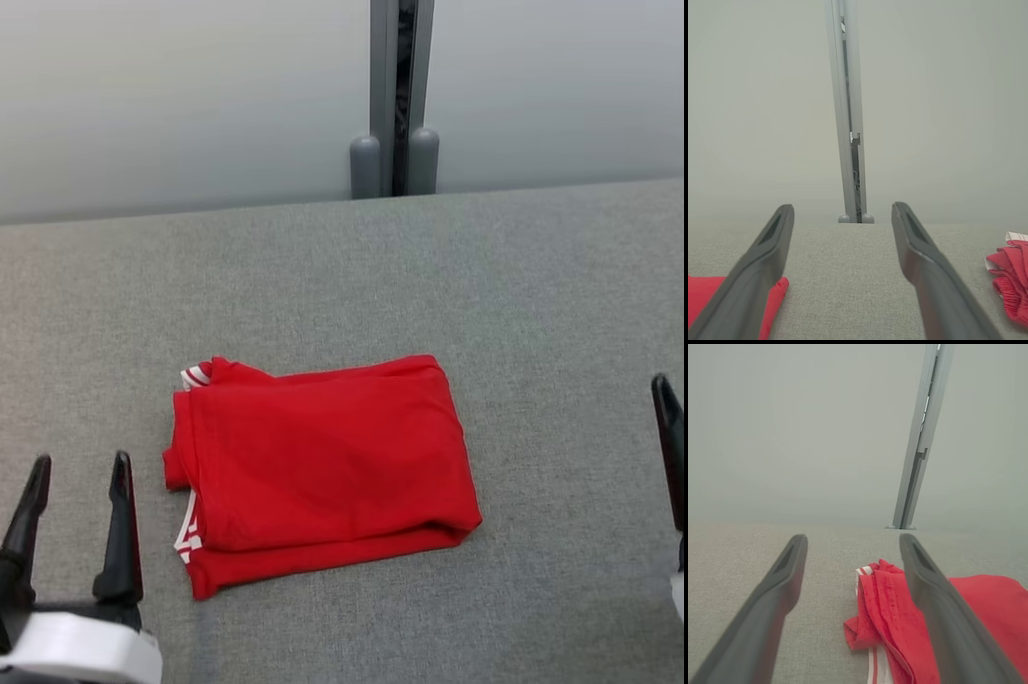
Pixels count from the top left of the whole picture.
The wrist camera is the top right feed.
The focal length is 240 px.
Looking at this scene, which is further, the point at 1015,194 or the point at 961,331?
the point at 1015,194

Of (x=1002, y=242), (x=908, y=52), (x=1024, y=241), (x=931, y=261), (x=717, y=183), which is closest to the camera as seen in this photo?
(x=931, y=261)

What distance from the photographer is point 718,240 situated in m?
0.45

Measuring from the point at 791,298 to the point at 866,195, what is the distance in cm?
48.4

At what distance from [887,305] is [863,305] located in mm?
26

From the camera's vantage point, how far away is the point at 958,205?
717mm

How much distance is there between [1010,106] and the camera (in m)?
0.64

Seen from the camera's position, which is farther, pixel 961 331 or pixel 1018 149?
pixel 1018 149

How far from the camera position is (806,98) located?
698 mm

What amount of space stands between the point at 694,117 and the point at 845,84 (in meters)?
0.48

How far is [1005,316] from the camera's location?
0.25 meters

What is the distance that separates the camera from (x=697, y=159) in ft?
2.55

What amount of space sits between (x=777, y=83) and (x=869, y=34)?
0.28 meters

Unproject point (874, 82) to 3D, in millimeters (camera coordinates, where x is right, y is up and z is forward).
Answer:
(40, 228, 667)

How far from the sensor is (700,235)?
1.558ft

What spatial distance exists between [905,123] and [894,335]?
1.773ft

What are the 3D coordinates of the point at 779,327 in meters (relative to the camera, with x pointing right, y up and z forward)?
(-0.087, -0.174, 0.249)

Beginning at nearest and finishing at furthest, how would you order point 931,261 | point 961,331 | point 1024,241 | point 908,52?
point 961,331 < point 931,261 < point 1024,241 < point 908,52

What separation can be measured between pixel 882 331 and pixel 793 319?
99mm

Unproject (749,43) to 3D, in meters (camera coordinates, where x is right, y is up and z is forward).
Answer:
(-0.296, 0.342, 0.664)

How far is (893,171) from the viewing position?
719 mm

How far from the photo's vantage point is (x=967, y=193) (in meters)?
0.70
